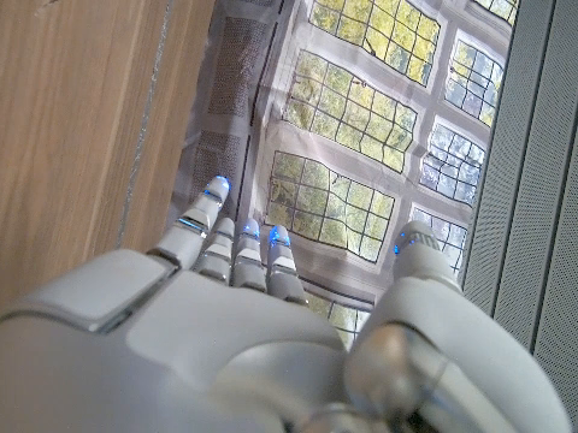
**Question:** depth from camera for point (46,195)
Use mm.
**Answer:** Approximately 206 mm

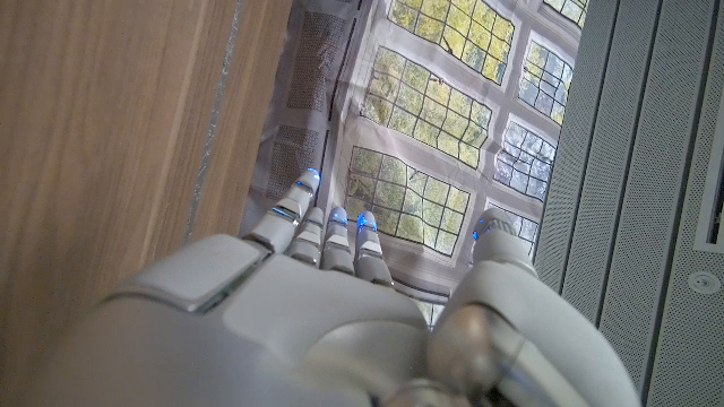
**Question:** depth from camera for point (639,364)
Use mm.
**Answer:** Approximately 1029 mm

